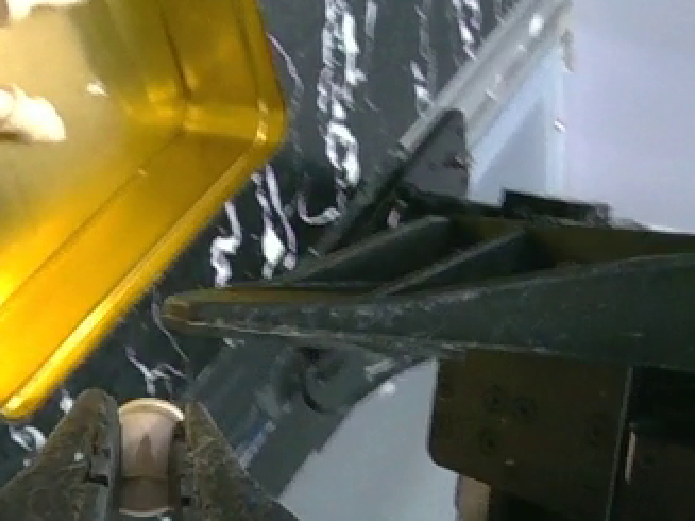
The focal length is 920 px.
the point at 453,177 depth ... 63.1 centimeters
the point at 311,364 depth estimate ... 52.0 centimeters
Distance (the point at 11,147, the point at 311,364) ... 25.4 centimeters
the point at 368,277 camera depth ... 20.8 centimeters
estimated depth of the point at 11,147 ... 30.5 centimeters
measured depth of the point at 198,135 ... 37.5 centimeters
depth to the point at 400,217 ... 56.5 centimeters
